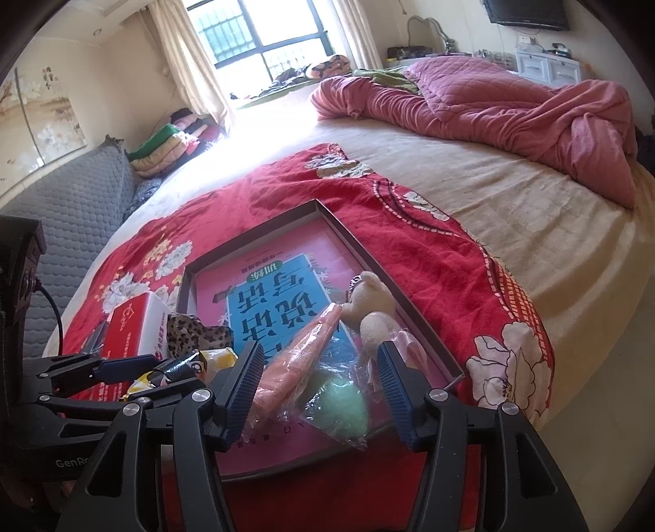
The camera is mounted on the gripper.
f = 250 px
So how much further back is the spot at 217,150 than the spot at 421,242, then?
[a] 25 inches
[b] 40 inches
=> b
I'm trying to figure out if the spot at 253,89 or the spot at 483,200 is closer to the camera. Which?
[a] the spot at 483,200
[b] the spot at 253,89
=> a
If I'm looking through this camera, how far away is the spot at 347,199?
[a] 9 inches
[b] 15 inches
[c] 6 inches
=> b
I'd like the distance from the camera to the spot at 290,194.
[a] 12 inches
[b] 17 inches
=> b
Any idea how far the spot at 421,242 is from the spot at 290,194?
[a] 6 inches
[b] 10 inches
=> b
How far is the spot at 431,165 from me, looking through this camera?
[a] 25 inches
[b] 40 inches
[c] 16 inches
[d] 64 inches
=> c
